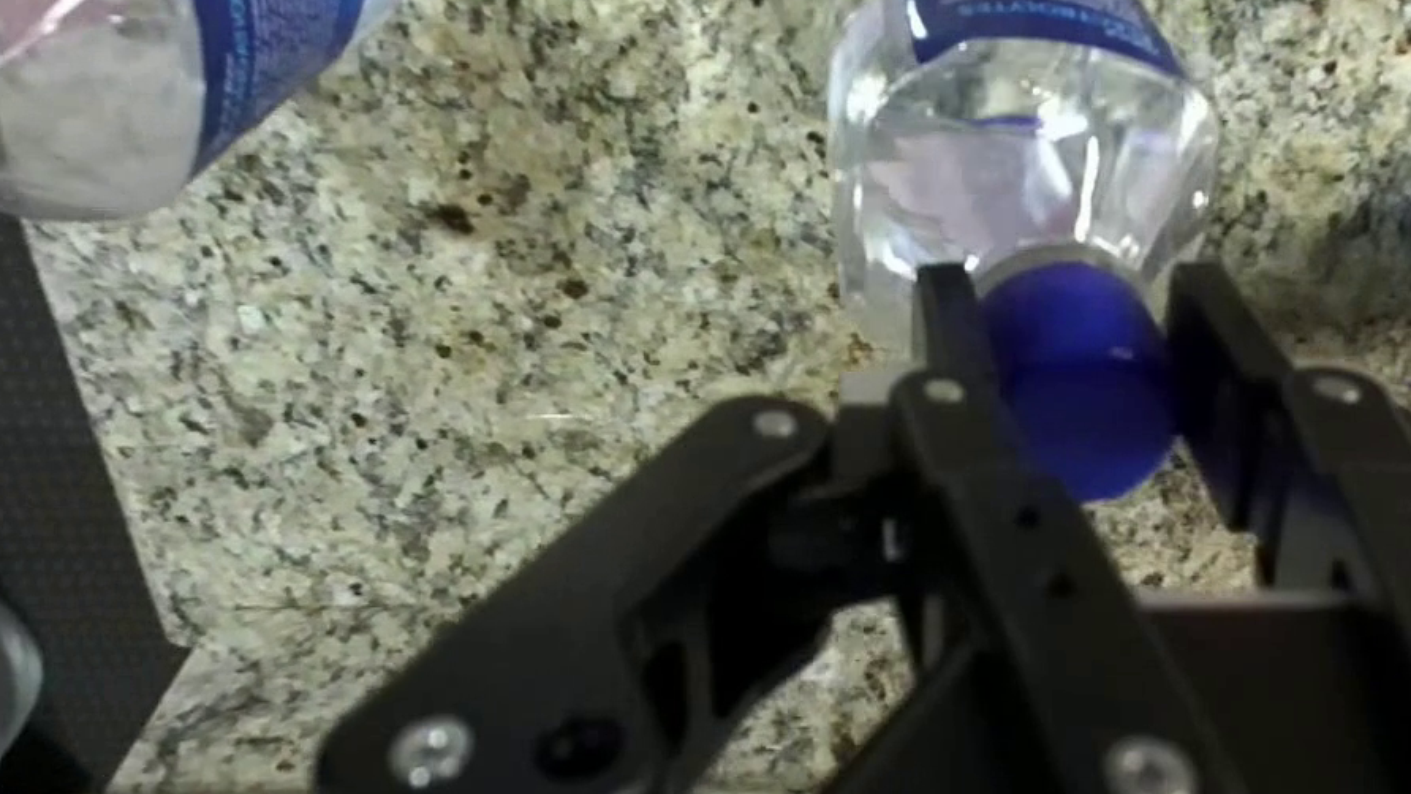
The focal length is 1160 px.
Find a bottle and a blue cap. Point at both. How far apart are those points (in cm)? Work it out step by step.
Bottle: at (1022, 116), depth ≈ 18.7 cm
Blue cap: at (1078, 345), depth ≈ 15.7 cm
Offset in the image plane ≈ 3.4 cm
Depth offset = 18.7 - 15.7 = 3.0 cm
Distance = sqrt(offset in the image plane^2 + depth offset^2) = sqrt(3.4^2 + 3.0^2) = 4.5 cm
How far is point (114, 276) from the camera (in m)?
0.358
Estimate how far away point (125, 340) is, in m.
0.368
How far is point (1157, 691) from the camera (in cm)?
7.6
